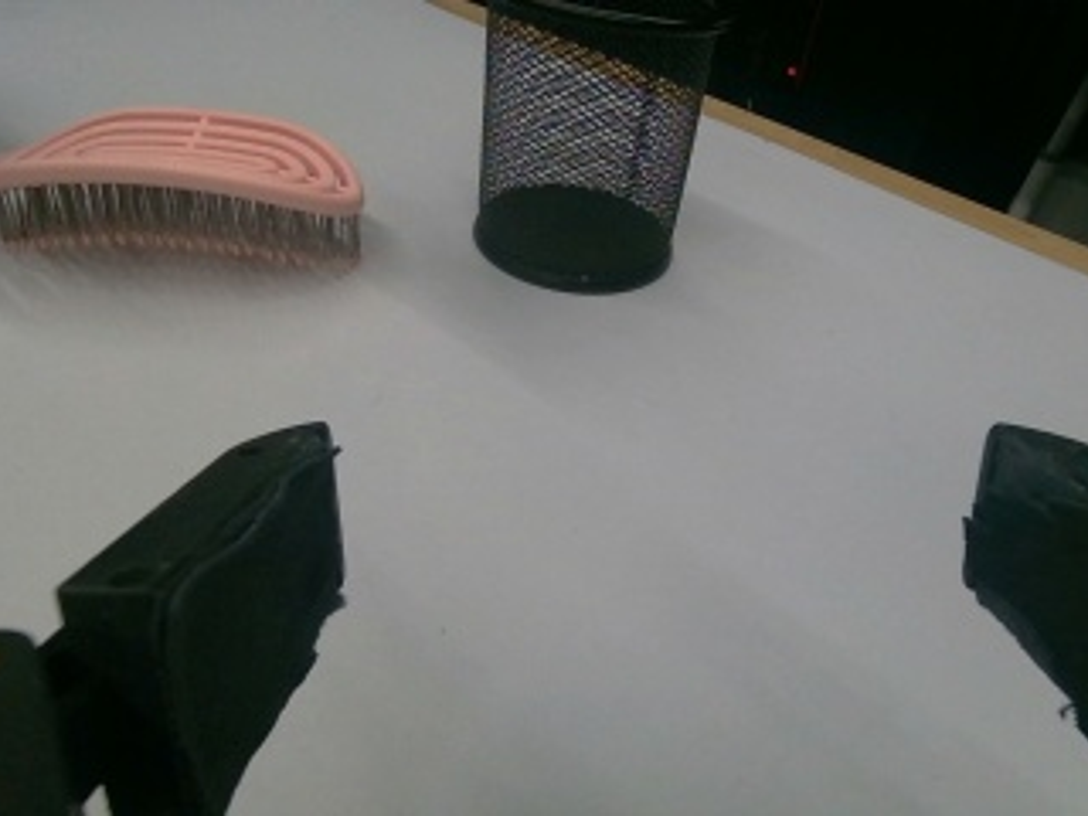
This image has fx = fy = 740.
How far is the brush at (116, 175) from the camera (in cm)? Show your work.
True span ~ 4.6 cm
Edges: (112, 244), (121, 115)
Span in pixels = sqrt((121 - 112)**2 + (244 - 115)**2) = 129 px
Distance from the camera = focal length * true span / span in pixels = 740 * 4.6 / 129 = 26.4 cm
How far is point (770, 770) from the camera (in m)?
0.155
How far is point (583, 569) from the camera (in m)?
0.187
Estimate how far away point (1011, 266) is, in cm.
35.7
